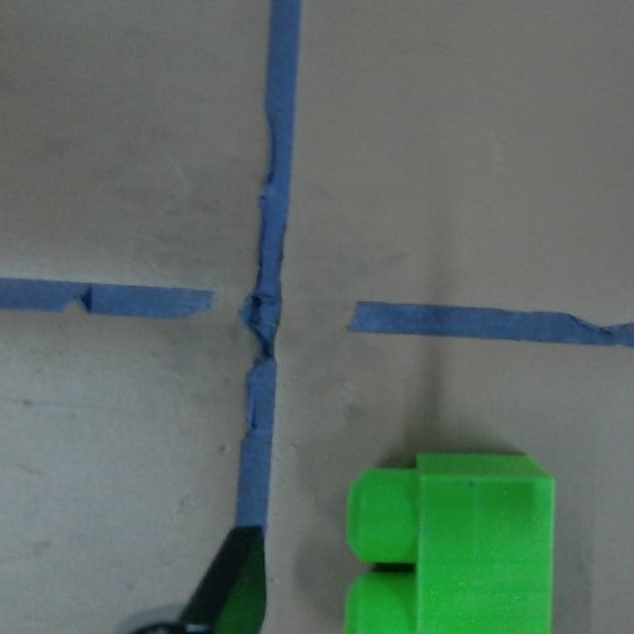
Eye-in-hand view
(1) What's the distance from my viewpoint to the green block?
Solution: around 7 inches
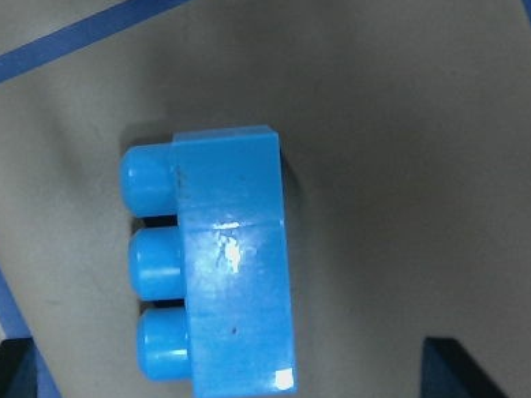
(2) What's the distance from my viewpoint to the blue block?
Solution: around 9 inches
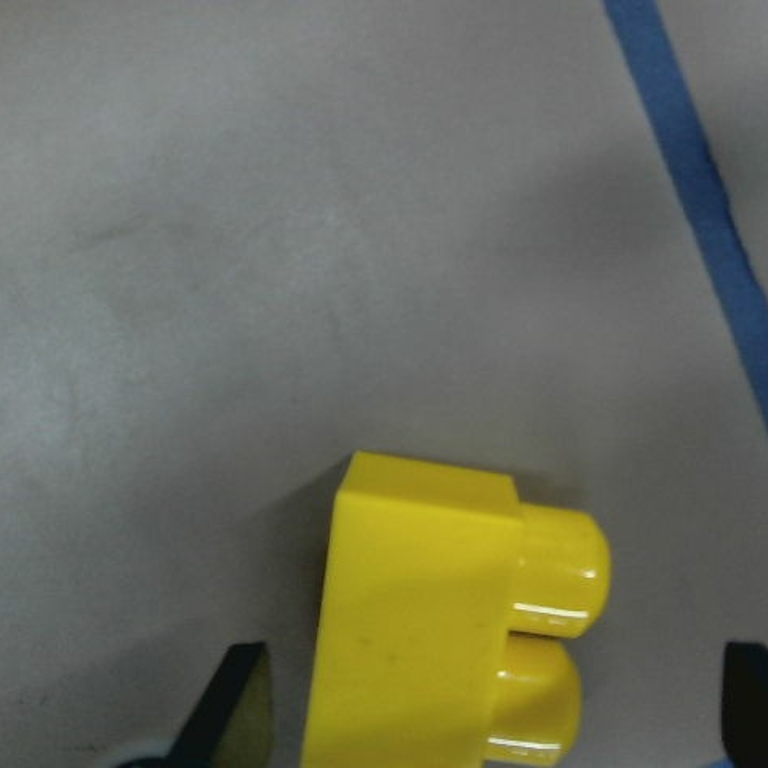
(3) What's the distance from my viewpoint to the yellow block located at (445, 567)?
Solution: around 6 inches
